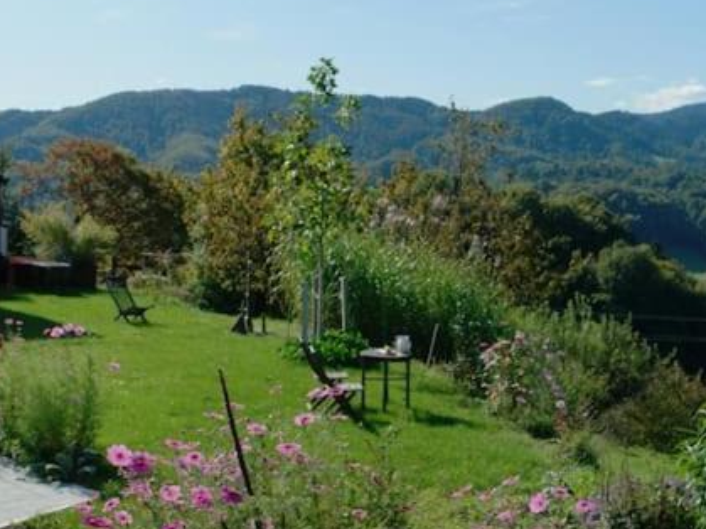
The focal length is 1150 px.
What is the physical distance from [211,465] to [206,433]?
2678mm

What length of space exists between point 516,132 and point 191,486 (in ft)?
51.7

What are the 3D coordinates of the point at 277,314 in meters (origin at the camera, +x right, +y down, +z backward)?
(-1.21, 0.79, -18.26)

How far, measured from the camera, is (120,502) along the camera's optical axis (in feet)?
18.9

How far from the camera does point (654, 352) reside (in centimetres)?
1315

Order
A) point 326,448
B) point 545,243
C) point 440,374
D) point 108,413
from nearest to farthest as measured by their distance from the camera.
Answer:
point 326,448
point 108,413
point 440,374
point 545,243

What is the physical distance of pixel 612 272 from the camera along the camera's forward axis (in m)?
23.8

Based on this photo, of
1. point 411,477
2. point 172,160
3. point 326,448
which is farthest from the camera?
point 172,160

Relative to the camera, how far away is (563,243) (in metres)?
23.3

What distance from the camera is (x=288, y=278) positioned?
14.9 m

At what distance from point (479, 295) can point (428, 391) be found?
2.15 meters

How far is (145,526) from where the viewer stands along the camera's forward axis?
488 cm

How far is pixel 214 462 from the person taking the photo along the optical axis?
206 inches

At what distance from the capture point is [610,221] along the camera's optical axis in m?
27.5

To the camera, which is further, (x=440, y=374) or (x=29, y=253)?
(x=29, y=253)

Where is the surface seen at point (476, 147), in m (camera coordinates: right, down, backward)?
(2.06, -1.96, -19.26)

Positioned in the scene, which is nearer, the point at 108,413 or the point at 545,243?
the point at 108,413

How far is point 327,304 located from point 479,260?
7.97 ft

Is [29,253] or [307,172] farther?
[29,253]

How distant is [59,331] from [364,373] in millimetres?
3541

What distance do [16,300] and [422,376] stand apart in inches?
341

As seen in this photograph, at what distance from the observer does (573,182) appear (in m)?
47.9

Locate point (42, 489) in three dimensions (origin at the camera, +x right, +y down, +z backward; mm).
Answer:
(-2102, 1524, -7771)
